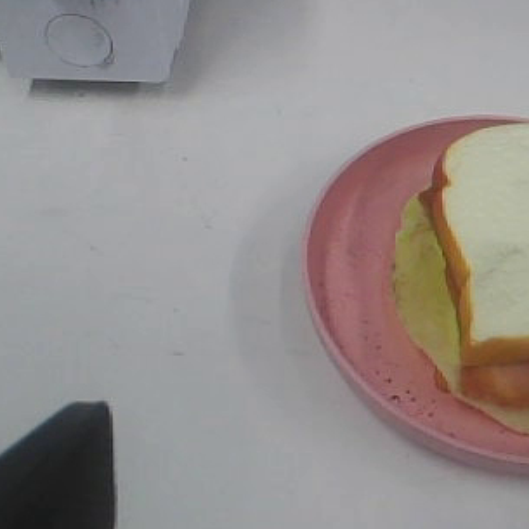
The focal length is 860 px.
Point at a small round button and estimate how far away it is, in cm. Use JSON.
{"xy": [77, 39], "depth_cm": 48.8}
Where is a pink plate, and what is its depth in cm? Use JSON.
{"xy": [354, 221], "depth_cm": 45.5}
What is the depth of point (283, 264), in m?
0.45
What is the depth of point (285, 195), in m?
0.48
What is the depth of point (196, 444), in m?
0.38
